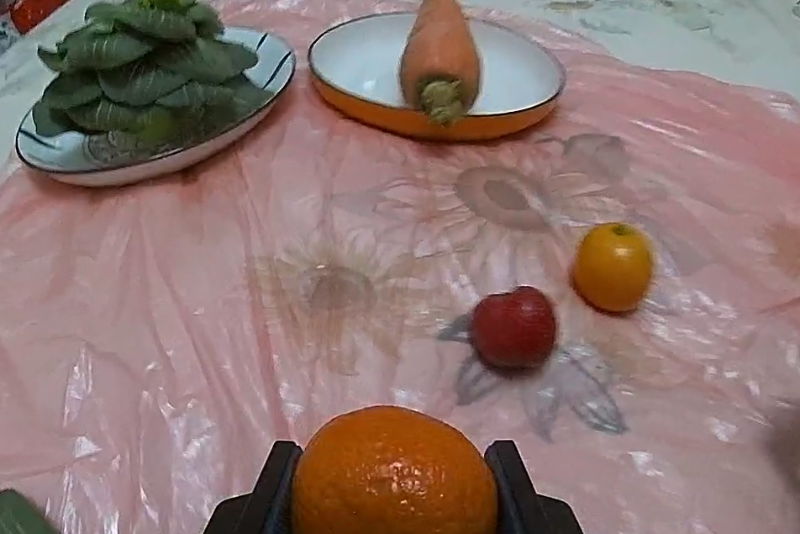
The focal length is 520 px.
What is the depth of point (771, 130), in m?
0.315
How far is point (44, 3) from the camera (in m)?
1.140
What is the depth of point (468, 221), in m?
0.233
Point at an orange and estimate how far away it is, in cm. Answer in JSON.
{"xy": [393, 492], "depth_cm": 8.9}
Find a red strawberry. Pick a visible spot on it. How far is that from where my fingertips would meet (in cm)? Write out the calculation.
Where the fingertips would meet: at (387, 456), depth ≈ 13.1 cm
Red strawberry: at (514, 329), depth ≈ 17.9 cm
Forward = object depth - fingertip depth = 17.9 - 13.1 = 4.8 cm
Right of the fingertips ≈ 4.5 cm
Down from the fingertips ≈ -3.2 cm
Distance = sqrt(forward^2 + right^2 + down^2) = sqrt(4.8^2 + 4.5^2 + (-3.2)^2) = 7.3 cm
